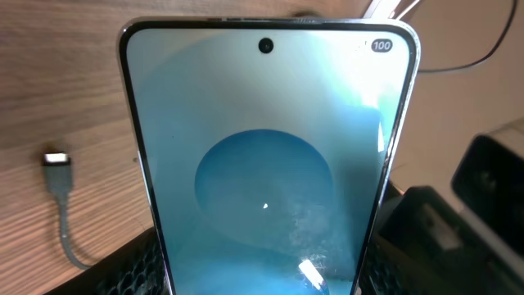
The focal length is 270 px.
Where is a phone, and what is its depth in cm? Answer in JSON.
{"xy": [268, 98], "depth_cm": 6.5}
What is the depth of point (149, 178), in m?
0.074
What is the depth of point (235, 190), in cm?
7.5
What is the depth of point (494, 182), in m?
0.105
